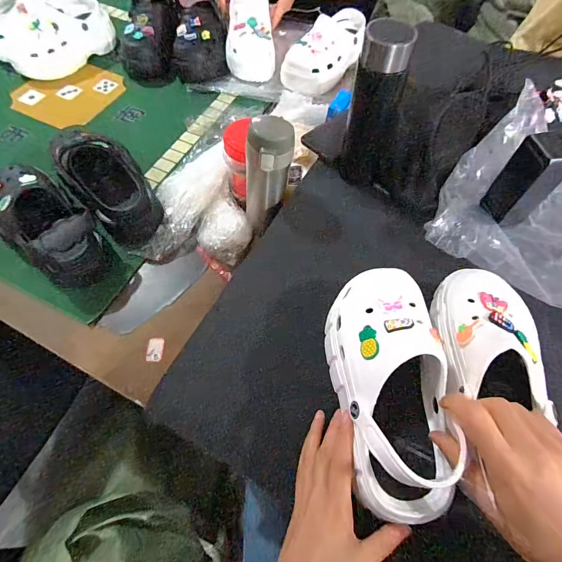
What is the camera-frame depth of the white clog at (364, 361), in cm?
33.1
